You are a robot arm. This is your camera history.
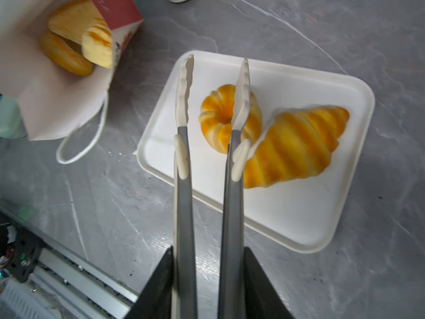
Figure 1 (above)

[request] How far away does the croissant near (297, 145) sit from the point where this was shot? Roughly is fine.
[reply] approx. 203 mm
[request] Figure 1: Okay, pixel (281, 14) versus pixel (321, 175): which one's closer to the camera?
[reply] pixel (321, 175)
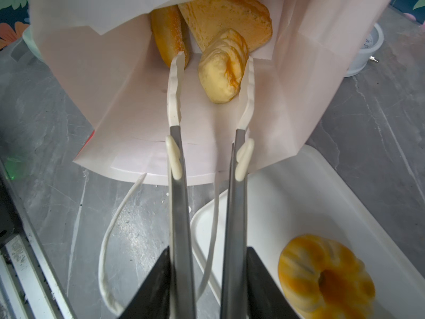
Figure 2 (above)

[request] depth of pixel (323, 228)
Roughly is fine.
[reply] approx. 250 mm
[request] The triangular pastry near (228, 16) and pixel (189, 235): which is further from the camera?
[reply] the triangular pastry near (228, 16)
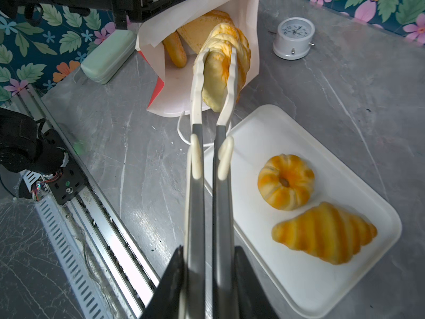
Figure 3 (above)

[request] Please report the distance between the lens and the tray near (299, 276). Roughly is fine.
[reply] approx. 294 mm
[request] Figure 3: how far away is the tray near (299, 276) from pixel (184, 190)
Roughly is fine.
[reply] approx. 237 mm
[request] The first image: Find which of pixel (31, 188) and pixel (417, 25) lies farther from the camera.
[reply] pixel (31, 188)
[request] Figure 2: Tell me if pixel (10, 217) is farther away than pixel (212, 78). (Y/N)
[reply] Y
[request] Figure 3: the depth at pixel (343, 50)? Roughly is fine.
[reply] approx. 427 mm
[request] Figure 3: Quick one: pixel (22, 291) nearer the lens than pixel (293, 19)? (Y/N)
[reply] Y
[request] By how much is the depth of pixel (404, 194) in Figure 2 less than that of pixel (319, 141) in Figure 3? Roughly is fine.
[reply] 103 mm
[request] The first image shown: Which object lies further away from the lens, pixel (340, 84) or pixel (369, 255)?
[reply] pixel (340, 84)
